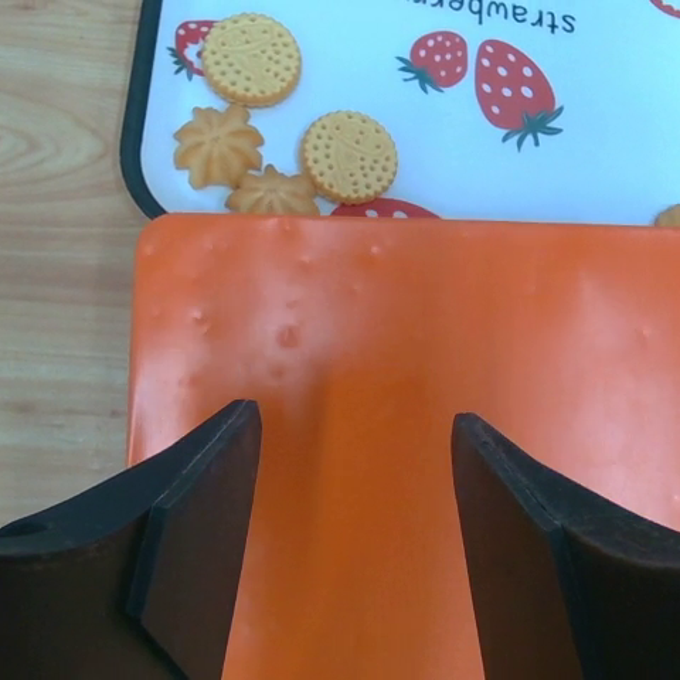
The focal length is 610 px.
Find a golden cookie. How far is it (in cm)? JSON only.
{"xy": [349, 152], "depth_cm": 30.0}
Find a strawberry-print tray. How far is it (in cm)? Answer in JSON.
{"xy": [570, 109], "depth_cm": 34.0}
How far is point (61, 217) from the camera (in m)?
0.283
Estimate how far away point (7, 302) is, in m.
0.272
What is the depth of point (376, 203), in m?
0.308
